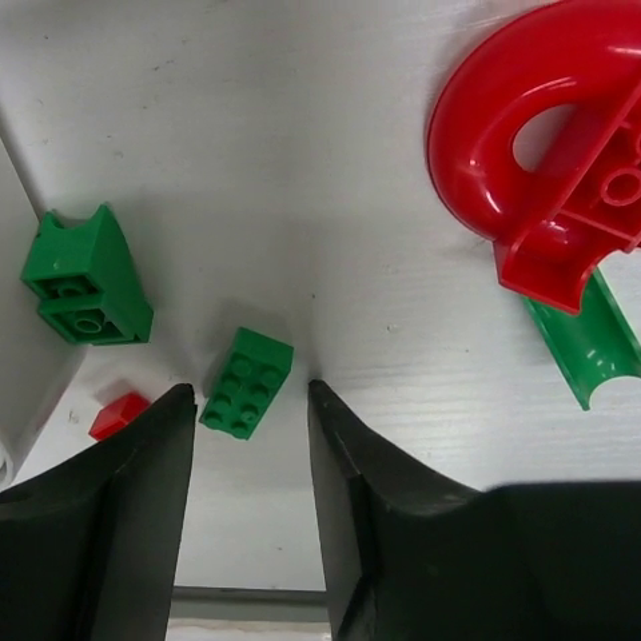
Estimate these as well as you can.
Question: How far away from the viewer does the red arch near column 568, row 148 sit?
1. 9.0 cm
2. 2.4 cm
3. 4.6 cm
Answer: 1.

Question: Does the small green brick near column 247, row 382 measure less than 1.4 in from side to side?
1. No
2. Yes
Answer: 2.

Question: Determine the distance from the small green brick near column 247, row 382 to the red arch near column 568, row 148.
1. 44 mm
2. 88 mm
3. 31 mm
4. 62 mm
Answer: 2.

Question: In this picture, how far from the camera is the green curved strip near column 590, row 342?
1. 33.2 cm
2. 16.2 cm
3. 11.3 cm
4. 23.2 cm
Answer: 3.

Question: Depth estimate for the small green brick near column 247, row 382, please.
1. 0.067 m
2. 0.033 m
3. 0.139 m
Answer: 3.

